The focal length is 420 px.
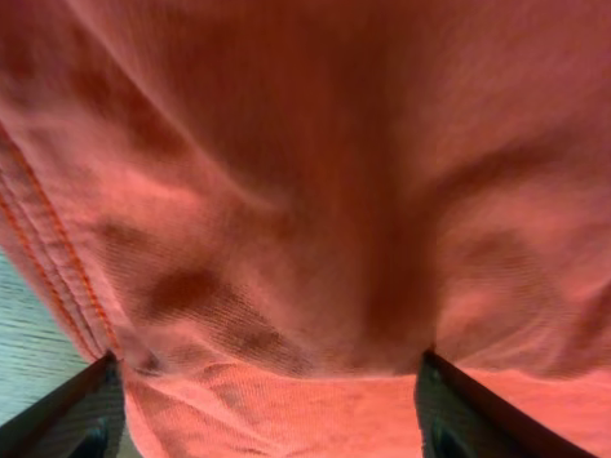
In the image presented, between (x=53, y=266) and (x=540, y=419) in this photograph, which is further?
(x=540, y=419)

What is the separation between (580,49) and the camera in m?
0.075

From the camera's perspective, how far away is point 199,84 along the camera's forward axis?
0.070m

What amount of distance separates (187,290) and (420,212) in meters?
0.052

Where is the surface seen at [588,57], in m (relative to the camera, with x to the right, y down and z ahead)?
(0.048, -0.030, 0.075)

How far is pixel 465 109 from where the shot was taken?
0.256 feet

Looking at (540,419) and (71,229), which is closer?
(71,229)

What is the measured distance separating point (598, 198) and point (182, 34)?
86 millimetres

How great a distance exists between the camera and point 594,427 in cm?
13.2

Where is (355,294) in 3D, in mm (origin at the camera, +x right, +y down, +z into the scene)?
(11, 15, 95)

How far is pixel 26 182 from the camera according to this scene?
2.98 inches

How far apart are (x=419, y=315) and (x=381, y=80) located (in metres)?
0.054

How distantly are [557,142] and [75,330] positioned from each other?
0.364ft

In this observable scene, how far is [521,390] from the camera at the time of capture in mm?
119

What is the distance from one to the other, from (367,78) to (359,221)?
28 millimetres

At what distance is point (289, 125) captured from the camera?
0.246 feet

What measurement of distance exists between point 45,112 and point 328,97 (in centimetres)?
5.0

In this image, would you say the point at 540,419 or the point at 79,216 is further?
the point at 540,419

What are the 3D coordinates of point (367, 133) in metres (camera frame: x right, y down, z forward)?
(0.011, -0.018, 0.078)

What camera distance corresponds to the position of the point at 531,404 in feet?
0.403

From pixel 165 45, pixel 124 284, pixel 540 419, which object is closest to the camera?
pixel 165 45

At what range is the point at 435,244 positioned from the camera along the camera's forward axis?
3.56 inches

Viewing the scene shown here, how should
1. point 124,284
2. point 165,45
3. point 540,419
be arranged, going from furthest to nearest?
point 540,419, point 124,284, point 165,45
